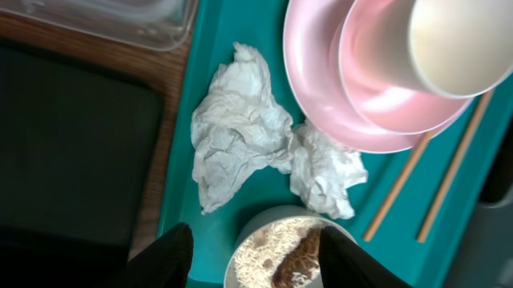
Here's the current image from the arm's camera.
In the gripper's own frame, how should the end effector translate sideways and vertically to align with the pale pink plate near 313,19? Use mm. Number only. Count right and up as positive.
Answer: 46, 71
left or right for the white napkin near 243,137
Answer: left
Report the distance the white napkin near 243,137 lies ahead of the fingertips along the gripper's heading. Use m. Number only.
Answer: 0.129
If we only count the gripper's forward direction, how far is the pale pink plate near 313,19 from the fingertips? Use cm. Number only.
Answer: 16.4
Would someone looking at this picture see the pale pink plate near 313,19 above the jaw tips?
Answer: yes
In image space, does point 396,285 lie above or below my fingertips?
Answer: below
